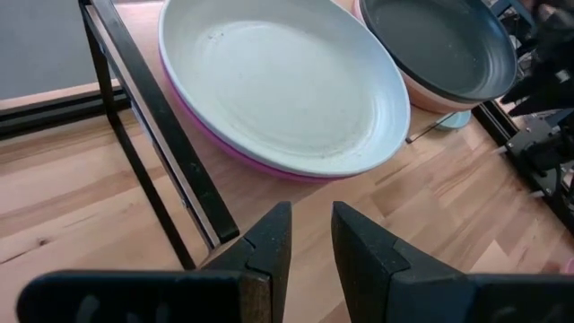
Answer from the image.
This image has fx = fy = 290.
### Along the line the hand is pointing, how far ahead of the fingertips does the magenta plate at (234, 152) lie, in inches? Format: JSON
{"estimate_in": 2.7}

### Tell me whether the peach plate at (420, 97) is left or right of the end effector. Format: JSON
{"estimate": "right"}

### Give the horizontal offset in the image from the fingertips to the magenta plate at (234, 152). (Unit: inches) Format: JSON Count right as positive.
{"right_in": -1.7}

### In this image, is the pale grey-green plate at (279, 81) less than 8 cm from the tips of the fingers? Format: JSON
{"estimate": false}

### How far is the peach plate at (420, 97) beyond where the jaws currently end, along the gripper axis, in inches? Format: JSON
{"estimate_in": 8.1}

